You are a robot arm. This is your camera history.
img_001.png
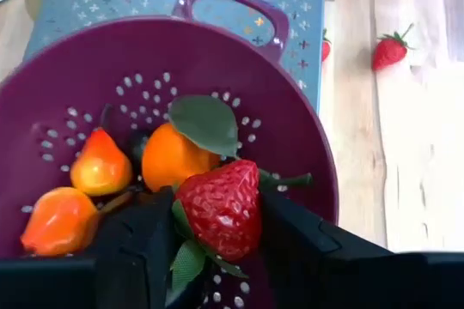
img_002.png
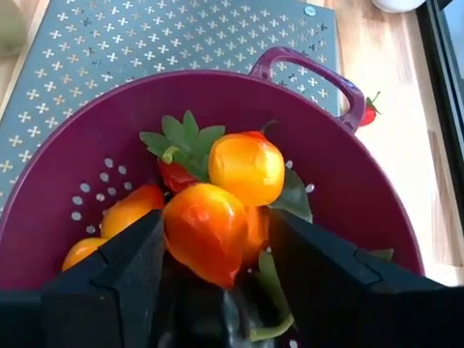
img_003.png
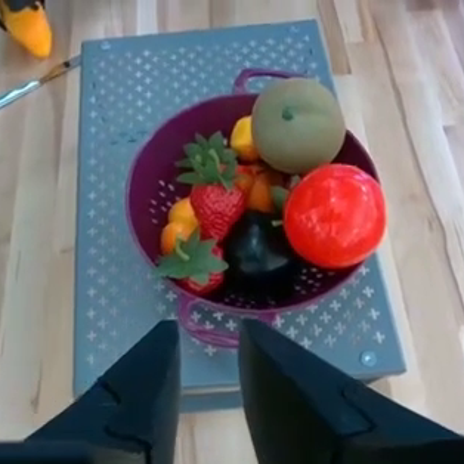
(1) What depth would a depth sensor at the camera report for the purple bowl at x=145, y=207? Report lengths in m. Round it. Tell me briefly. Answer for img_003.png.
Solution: Roughly 0.31m from the viewpoint.
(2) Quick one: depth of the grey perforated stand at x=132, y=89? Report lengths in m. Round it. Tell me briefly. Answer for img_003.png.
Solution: That's 0.41m.
